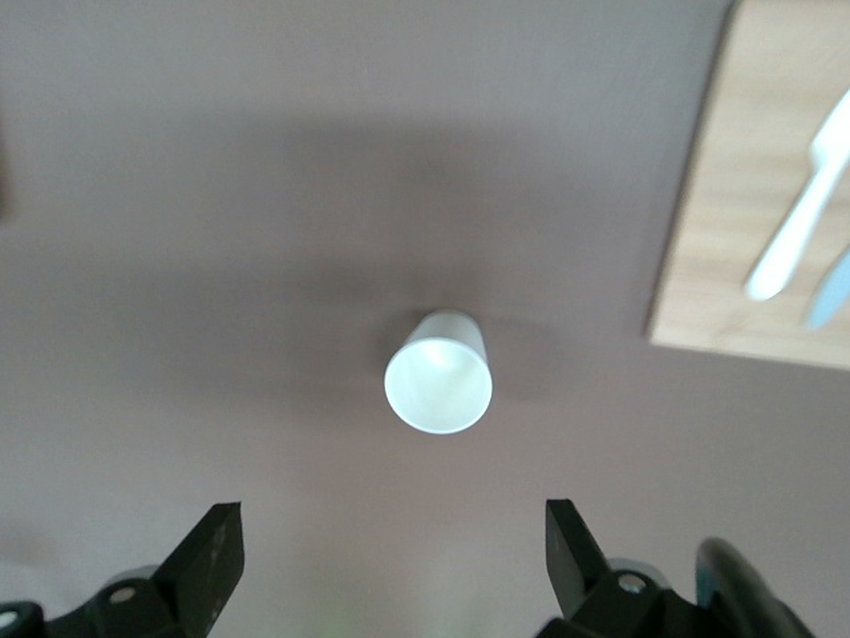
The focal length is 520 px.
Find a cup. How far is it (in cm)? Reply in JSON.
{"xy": [453, 399], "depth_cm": 39.9}
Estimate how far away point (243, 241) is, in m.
0.43
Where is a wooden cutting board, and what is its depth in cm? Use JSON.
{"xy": [784, 67], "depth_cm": 32.5}
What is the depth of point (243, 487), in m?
0.53
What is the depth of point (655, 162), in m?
0.36
